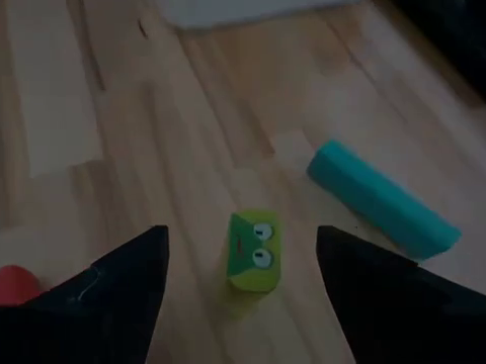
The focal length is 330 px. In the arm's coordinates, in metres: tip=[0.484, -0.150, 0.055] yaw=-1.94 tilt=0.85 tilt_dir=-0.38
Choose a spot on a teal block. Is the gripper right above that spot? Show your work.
Teal block: pixel (383, 197)
Where the gripper would land: (234, 279)
Error right in the image ≈ 0.073 m
Error up in the image ≈ 0.035 m
Image right, in the arm's axes = (cos(yaw), sin(yaw)) = (cos(-1.94), sin(-1.94)) = (-0.361, -0.933)
Image up, in the arm's axes = (-sin(yaw), cos(yaw)) = (0.933, -0.361)
Move = error right × image right + error up × image up = 0.073 × (-0.361, -0.933) + 0.035 × (0.933, -0.361) = (0.006, -0.081) m
Goal = tip + move = (0.484, -0.150) + (0.006, -0.081) = (0.490, -0.231) m
Length of the move = √(0.006² + (-0.081)²) = 0.081 m
Lined up (within 0.02 m)? 0.081 ≥ 0.02, so no
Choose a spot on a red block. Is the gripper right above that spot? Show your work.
Red block: pixel (10, 285)
Where the gripper would land: (234, 279)
Error right in the image ≈ -0.096 m
Error up in the image ≈ -0.008 m
Image right, in the arm's axes = (cos(yaw), sin(yaw)) = (cos(-1.94), sin(-1.94)) = (-0.361, -0.933)
Image up, in the arm's axes = (-sin(yaw), cos(yaw)) = (0.933, -0.361)
Move = error right × image right + error up × image up = -0.096 × (-0.361, -0.933) + (-0.008) × (0.933, -0.361) = (0.027, 0.092) m
Goal = tip + move = (0.484, -0.150) + (0.027, 0.092) = (0.511, -0.058) m
Length of the move = √(0.027² + 0.092²) = 0.096 m
Lined up (within 0.02 m)? 0.096 ≥ 0.02, so no
